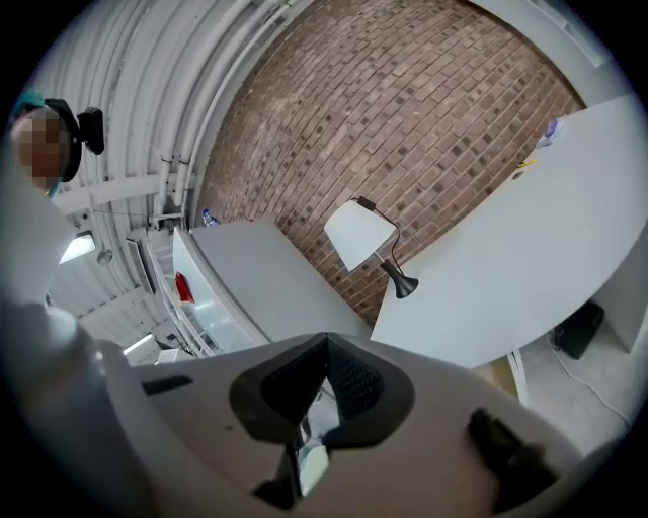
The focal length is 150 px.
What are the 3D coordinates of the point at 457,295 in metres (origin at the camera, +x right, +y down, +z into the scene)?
(0.318, 0.090, 0.301)

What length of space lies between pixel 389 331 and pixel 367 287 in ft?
1.620

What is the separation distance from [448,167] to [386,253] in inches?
20.61

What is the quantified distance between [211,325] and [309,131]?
3.784 ft

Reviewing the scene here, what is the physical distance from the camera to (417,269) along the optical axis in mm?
582

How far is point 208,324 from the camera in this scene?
2.025ft

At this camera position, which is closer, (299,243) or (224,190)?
(299,243)

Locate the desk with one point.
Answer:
(506, 284)

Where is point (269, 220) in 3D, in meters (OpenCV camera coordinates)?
(-0.373, -0.257, 0.962)

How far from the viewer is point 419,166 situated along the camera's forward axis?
58.8 centimetres

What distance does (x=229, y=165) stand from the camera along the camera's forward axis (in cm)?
106.0

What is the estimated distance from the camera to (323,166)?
0.775 meters

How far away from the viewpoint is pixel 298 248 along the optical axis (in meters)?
1.022

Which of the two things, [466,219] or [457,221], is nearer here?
[466,219]

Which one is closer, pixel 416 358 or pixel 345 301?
pixel 416 358

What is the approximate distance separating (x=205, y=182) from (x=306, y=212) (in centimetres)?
133.1

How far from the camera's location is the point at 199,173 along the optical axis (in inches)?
49.51

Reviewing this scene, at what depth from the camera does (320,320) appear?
0.700 metres
